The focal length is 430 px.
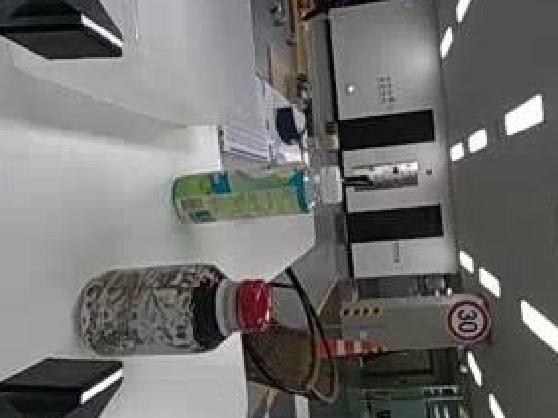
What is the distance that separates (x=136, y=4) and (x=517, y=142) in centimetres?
505.9

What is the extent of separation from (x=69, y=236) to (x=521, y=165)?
16.254 feet

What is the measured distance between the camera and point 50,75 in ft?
0.998

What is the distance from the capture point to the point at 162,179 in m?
0.458

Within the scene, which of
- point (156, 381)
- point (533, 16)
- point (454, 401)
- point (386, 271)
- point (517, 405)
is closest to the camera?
point (156, 381)

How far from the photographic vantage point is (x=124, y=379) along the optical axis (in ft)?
1.197

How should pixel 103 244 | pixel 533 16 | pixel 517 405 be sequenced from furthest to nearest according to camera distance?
pixel 517 405 → pixel 533 16 → pixel 103 244

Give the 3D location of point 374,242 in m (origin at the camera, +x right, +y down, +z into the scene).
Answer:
(1.971, 0.686, 8.630)

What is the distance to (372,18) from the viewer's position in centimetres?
852.8

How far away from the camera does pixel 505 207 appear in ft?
16.138

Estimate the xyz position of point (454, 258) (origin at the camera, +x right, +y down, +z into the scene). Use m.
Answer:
(3.502, 0.979, 8.162)

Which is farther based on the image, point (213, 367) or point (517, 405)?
point (517, 405)

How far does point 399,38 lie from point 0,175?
9.174 m

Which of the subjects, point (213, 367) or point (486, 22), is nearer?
point (213, 367)

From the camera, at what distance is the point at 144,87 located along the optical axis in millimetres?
340

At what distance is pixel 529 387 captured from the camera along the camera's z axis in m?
4.511

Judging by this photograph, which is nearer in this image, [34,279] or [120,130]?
[34,279]

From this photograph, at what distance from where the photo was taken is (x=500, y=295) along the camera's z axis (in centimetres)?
533.7

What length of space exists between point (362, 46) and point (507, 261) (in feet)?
17.972

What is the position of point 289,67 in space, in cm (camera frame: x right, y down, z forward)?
(13.6, -163.6, 492.6)

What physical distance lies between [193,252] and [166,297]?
0.210 metres

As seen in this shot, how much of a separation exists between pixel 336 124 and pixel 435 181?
232.6cm

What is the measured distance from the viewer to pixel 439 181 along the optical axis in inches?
324.90
